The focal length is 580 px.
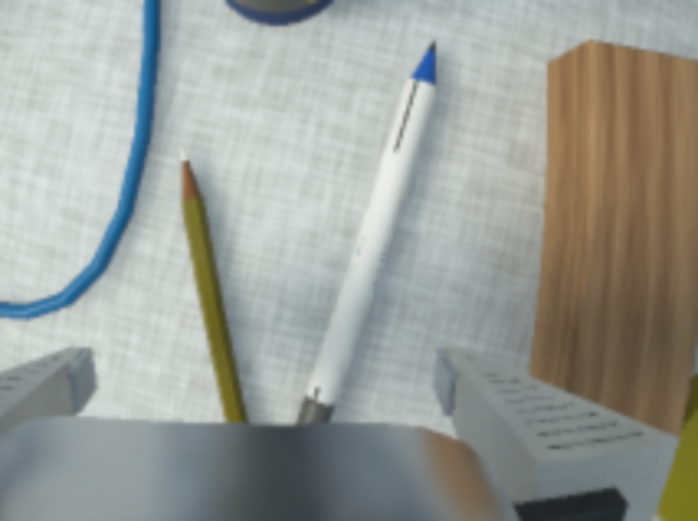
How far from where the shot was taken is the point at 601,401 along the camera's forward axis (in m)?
0.165

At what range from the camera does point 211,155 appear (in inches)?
7.19

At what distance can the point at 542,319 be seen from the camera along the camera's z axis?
18.9 cm

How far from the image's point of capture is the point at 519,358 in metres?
0.198

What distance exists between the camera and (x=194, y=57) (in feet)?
0.586

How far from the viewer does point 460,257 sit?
0.631ft

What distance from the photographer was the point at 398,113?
0.178 metres

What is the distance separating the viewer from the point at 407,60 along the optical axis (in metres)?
0.184

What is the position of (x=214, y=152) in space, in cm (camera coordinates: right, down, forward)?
(-4.4, -3.5, 18.3)
